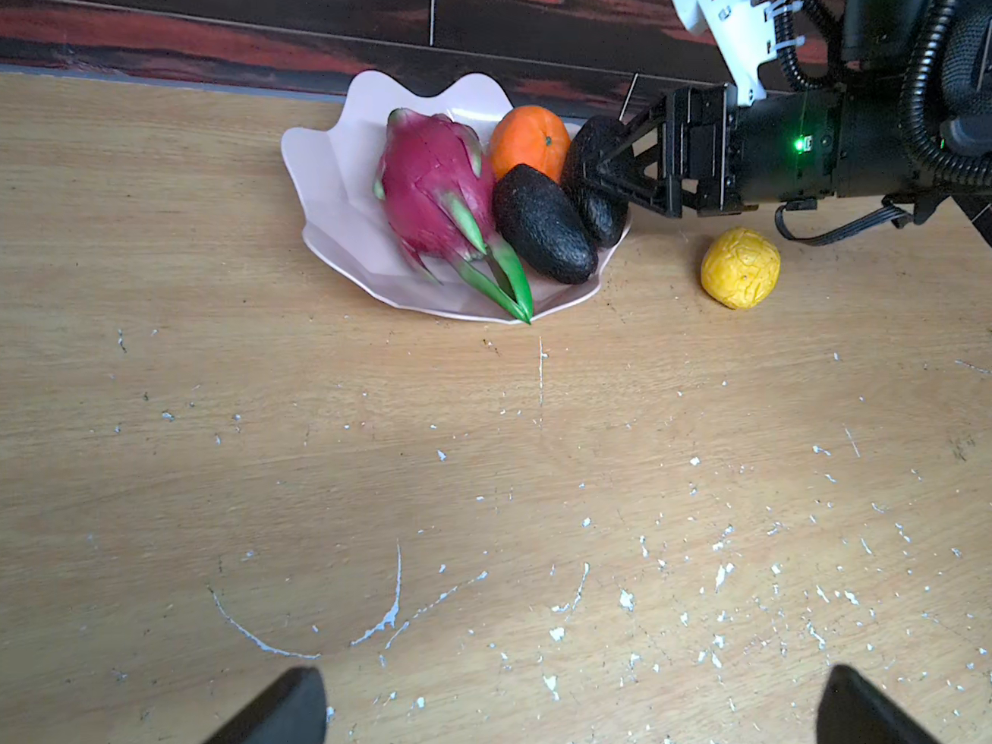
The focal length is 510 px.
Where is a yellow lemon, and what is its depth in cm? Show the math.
Pixel: (742, 260)
Edges: (709, 247), (772, 289)
Apparent size = √((772 − 709)² + (289 − 247)²) = 76 px
Actual size ≈ 6.7 cm
Distance = focal length × actual size / apparent size = 510 × 6.7 / 76 = 45.0 cm
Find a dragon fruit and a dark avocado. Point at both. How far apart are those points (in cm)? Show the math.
Dragon fruit: at (433, 172), depth ≈ 33.4 cm
Dark avocado: at (535, 216), depth ≈ 33.8 cm
Difference in the image plane ≈ 7.1 cm
Depth difference = 33.8 − 33.4 = 0.4 cm
Distance = √(difference in the image plane² + depth difference²) = √(7.1² + 0.4²) = 7.1 cm
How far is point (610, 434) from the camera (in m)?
0.383
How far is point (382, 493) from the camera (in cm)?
31.9
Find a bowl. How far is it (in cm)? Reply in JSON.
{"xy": [332, 156], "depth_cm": 36.8}
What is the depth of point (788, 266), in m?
0.537
